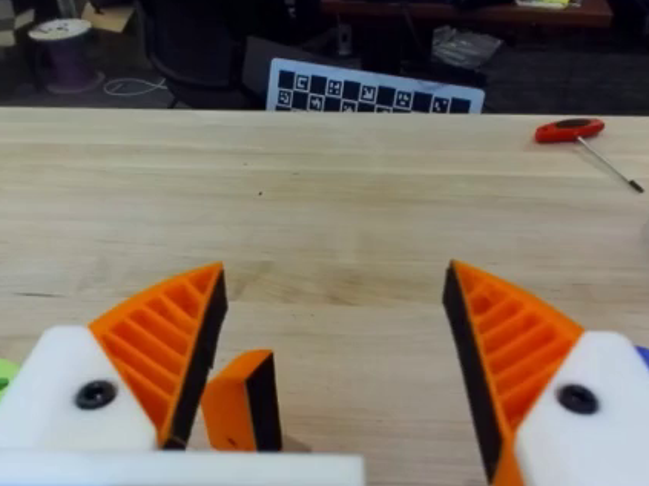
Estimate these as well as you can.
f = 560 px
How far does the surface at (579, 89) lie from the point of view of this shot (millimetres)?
Roughly 2782 mm.
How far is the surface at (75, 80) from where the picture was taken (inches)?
Roughly 119.2 in.
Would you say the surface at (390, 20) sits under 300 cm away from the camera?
Yes.
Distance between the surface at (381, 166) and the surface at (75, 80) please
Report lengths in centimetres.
Roughly 295.2 cm.
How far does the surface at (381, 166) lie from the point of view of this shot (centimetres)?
Roughly 55.7 cm.
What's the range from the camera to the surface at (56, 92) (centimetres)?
Roughly 304.0 cm.
